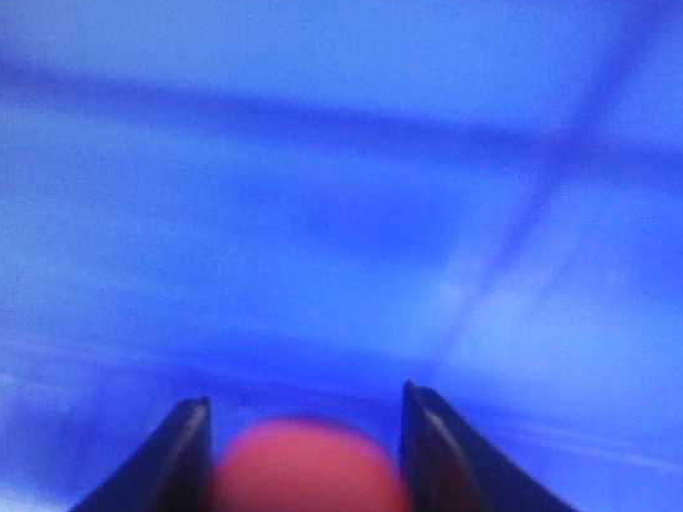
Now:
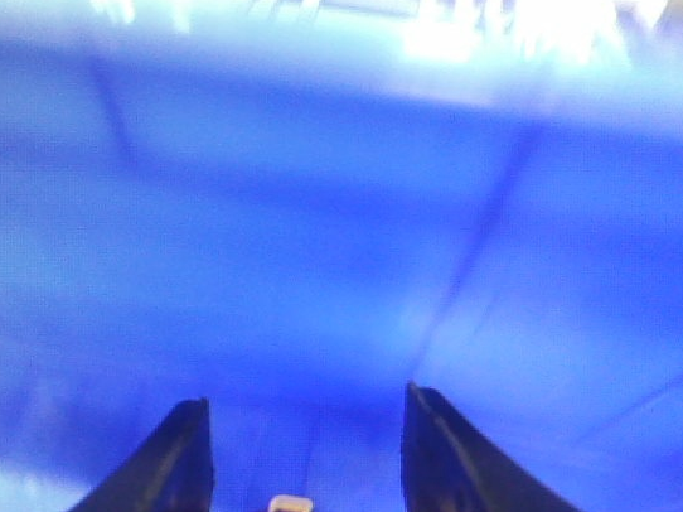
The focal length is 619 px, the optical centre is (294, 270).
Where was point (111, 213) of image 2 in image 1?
[1, 144]
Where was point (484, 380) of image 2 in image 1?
[535, 374]
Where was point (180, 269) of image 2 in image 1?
[117, 227]
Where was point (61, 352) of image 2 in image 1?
[2, 336]
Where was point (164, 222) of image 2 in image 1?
[77, 156]
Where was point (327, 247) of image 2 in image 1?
[316, 191]
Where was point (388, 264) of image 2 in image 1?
[408, 215]
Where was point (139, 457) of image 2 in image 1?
on the gripper
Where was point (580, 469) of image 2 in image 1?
[646, 478]
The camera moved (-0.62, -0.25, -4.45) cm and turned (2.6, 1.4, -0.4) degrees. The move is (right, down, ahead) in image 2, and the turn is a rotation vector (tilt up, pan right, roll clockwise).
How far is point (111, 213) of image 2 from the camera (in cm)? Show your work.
In image 1: (1, 144)
Lens distortion: small
With the camera's turn undone = (1, 144) rotated by (-2.6, -1.4, 0.4) degrees = (-14, 170)
Disparity in x = -14 − 111 = -125 px
Pixels from centre = -14 − 294 = -308 px
Depth = (focal length × move right − pixels from centre × move ahead) / disparity = (619 × (-0.62) − (-308) × (-4.45)) / (-125) = (-383.78 − 1370.6) / (-125) = -1754.38 / (-125) = 14.0 cm
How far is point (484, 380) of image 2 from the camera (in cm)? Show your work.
In image 1: (535, 374)
Lens distortion: small
With the camera's turn undone = (535, 374) rotated by (-2.6, -1.4, 0.4) degrees = (519, 404)
Disparity in x = 519 − 484 = 35 px
Pixels from centre = 519 − 294 = 225 px
Depth = (focal length × move right − pixels from centre × move ahead) / disparity = (619 × (-0.62) − 225 × (-4.45)) / 35 = (-383.78 − (-1001.25)) / 35 = 617.47 / 35 = 17.6 cm
